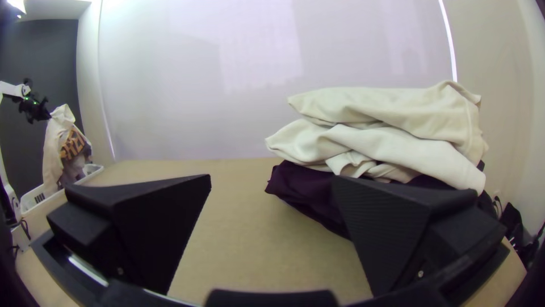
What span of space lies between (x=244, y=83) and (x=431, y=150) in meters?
0.627

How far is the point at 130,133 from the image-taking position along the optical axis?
87.9 centimetres

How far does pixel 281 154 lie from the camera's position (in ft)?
0.998

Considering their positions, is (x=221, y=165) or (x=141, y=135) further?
(x=141, y=135)

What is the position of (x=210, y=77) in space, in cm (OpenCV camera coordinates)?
(-23.9, -20.3, 69.9)

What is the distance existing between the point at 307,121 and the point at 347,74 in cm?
38.2

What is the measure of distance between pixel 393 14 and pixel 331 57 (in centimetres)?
30.2

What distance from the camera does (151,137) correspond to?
2.753 ft

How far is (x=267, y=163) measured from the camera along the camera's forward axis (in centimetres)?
53.5

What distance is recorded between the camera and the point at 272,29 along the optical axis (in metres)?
0.611

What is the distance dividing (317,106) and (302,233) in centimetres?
19.0

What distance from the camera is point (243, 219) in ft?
0.988

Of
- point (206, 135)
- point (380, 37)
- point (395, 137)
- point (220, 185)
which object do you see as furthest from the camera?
point (206, 135)

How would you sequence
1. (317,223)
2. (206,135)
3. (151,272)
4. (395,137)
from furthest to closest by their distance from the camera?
(206,135)
(317,223)
(395,137)
(151,272)

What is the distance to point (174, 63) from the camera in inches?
28.32

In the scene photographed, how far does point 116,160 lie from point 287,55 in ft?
4.093

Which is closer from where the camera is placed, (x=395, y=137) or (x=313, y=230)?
(x=395, y=137)

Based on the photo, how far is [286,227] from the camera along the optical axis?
270 millimetres

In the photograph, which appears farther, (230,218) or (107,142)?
(107,142)

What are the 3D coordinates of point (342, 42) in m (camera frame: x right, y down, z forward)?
(0.229, -0.290, 0.574)

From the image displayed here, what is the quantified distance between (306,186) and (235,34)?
23.91 inches

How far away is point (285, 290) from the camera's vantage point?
159mm

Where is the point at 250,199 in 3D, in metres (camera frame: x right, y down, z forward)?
(-0.045, 0.136, 0.364)
